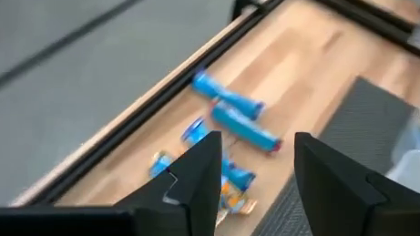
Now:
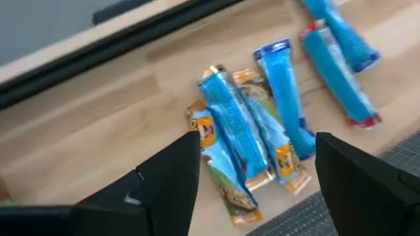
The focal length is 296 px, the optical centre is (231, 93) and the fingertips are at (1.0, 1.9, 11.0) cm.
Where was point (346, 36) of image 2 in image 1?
[238, 100]
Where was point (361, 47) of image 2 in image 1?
[250, 103]
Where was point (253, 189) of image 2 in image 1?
[218, 223]
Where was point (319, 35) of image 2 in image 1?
[219, 107]
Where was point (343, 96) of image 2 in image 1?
[252, 138]
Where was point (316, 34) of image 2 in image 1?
[217, 106]
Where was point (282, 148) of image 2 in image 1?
[224, 185]
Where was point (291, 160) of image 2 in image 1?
[234, 193]
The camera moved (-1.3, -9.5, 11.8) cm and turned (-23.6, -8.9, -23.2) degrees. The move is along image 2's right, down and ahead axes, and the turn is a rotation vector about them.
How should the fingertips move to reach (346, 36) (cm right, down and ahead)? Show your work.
In image 1: (238, 100)
Lens distortion: small
With the camera's turn undone = (238, 100) rotated by (23.6, 8.9, 23.2) degrees = (309, -13)
Disparity in y = -13 - 36 = -49 px
Pixels from centre = -13 - 93 = -106 px
Depth = (focal length * move down - pixels from centre * move ahead) / disparity = (296 * (-9.5) - (-106) * 11.8) / (-49) = (-2812 - (-1250.8)) / (-49) = -1561.2 / (-49) = 31.9 cm
Right of the camera = (x - centre x) * depth / focal length = (346 - 231) * 31.9 / 296 = 12.4 cm
Down from the camera = (y - centre y) * depth / focal length = (36 - 93) * 31.9 / 296 = -6.1 cm
From the fingertips = (right, down, depth) - fingertips = (12.4, -6.1, 31.9) - (1.0, 1.9, 11.0) = (11.4, -8.0, 20.9) cm
If I closed now, would that point be between the fingertips? no
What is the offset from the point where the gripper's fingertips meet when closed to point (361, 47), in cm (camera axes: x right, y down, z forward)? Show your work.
In image 1: (250, 103)
Lens distortion: small
With the camera's turn undone = (250, 103) rotated by (23.6, 8.9, 23.2) degrees = (319, -5)
Disparity in y = -5 - 47 = -52 px
Pixels from centre = -5 - 93 = -98 px
Depth = (focal length * move down - pixels from centre * move ahead) / disparity = (296 * (-9.5) - (-98) * 11.8) / (-52) = (-2812 - (-1156.4)) / (-52) = -1655.6 / (-52) = 31.8 cm
Right of the camera = (x - centre x) * depth / focal length = (361 - 231) * 31.8 / 296 = 14.0 cm
Down from the camera = (y - centre y) * depth / focal length = (47 - 93) * 31.8 / 296 = -4.9 cm
From the fingertips = (right, down, depth) - fingertips = (14.0, -4.9, 31.8) - (1.0, 1.9, 11.0) = (13.0, -6.8, 20.8) cm
If I closed now, would that point be between the fingertips? no
